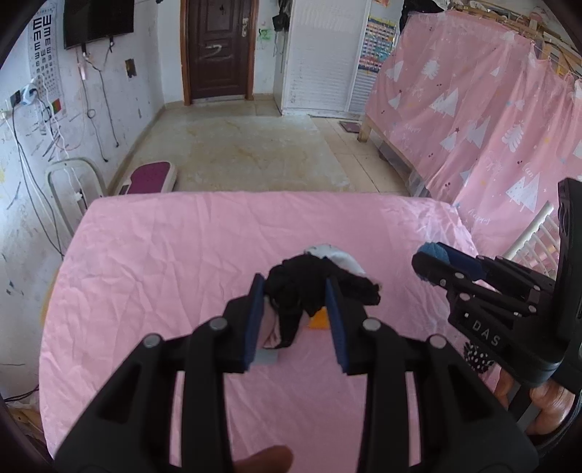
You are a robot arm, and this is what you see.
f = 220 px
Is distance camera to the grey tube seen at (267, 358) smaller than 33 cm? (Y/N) Y
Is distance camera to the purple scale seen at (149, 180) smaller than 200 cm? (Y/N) Y
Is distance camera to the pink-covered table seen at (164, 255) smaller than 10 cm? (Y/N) N
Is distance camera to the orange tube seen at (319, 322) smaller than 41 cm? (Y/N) Y
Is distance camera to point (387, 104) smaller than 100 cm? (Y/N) N
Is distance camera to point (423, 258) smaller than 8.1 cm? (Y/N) N
